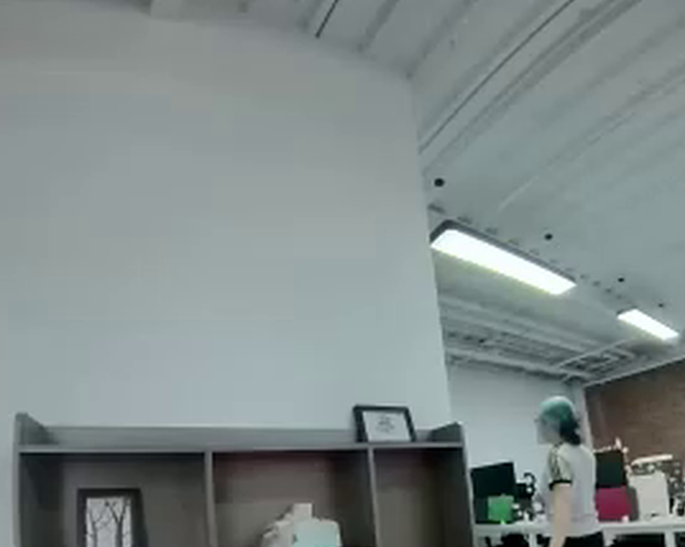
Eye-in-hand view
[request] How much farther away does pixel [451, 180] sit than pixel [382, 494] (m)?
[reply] Approximately 1.60 m.
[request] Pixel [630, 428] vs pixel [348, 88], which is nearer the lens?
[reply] The closer one is pixel [348, 88].
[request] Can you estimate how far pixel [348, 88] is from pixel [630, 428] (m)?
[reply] Just about 5.32 m.
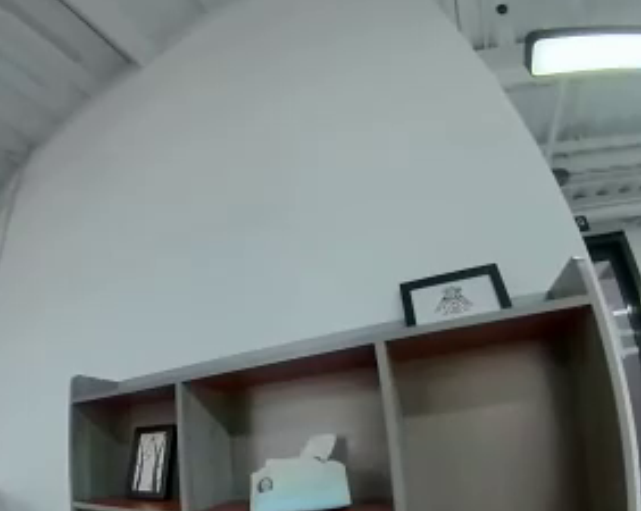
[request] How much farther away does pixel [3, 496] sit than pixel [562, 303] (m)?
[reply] Approximately 0.30 m.
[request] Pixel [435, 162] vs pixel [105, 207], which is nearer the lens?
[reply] The closer one is pixel [435, 162].
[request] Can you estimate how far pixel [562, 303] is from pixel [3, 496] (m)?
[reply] Just about 1.53 m.
